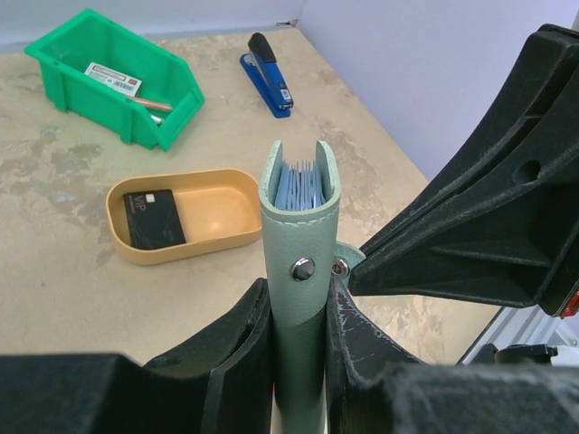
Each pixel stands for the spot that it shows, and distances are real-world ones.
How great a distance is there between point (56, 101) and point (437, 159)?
24.73 inches

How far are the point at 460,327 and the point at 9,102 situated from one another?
701 millimetres

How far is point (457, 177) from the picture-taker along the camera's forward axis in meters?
0.148

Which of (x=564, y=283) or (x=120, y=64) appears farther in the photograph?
(x=120, y=64)

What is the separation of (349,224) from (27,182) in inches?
16.75

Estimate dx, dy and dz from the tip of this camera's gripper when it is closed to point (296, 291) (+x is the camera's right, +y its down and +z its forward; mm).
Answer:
(-3, -7, -45)

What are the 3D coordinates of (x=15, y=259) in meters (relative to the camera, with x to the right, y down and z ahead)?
(-0.283, 0.044, 0.424)

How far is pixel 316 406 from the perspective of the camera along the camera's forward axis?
128 millimetres

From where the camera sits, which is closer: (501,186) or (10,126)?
(501,186)

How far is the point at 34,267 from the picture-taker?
42.6cm

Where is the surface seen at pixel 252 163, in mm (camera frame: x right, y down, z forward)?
(-55, -83, 609)

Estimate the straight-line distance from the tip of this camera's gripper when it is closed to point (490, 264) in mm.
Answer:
83

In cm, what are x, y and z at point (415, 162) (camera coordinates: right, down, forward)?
(25.9, -11.2, 77.9)

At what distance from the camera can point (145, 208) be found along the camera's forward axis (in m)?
0.479

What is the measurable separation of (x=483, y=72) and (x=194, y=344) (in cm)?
69.5

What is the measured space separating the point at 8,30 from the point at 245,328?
2.191 ft

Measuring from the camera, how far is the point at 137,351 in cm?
41.8

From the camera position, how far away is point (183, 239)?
0.475 m

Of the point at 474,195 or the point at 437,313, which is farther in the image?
the point at 437,313

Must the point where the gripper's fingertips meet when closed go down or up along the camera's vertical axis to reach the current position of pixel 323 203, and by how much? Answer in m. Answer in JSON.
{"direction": "up", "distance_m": 0.030}

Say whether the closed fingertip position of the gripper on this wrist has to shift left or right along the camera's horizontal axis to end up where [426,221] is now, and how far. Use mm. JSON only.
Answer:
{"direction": "right", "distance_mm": 48}

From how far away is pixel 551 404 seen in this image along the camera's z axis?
2.8 centimetres

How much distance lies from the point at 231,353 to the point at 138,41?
0.572 meters

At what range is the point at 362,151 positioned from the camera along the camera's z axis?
2.363ft

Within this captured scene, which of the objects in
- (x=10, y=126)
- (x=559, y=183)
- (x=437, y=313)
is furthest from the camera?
(x=437, y=313)

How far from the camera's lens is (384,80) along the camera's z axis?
0.771 metres

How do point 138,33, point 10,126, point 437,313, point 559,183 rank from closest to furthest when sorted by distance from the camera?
point 559,183
point 10,126
point 437,313
point 138,33
